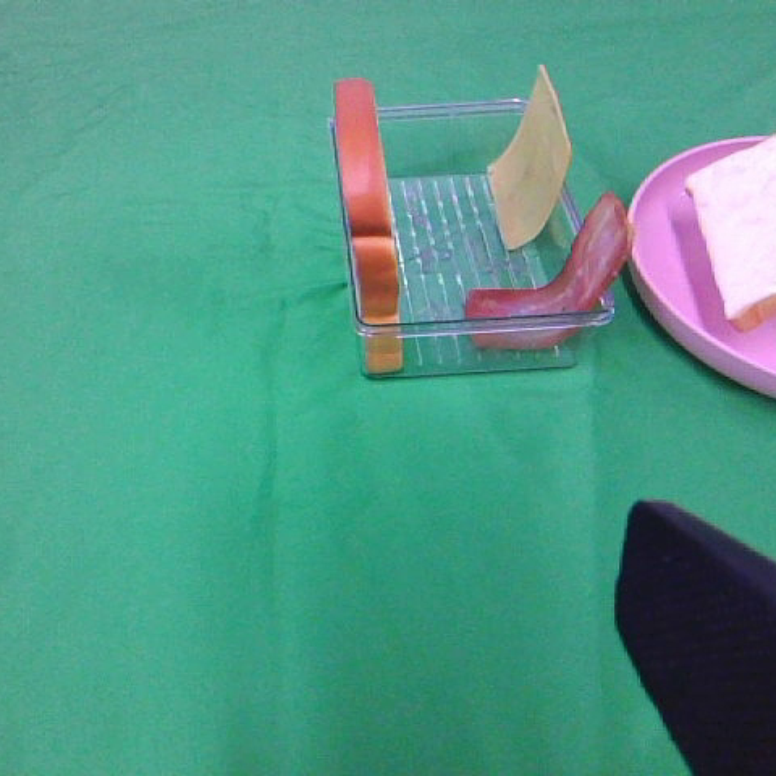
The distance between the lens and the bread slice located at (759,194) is 17.8 inches.
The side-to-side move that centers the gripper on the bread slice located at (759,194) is 10.3 inches to the right.
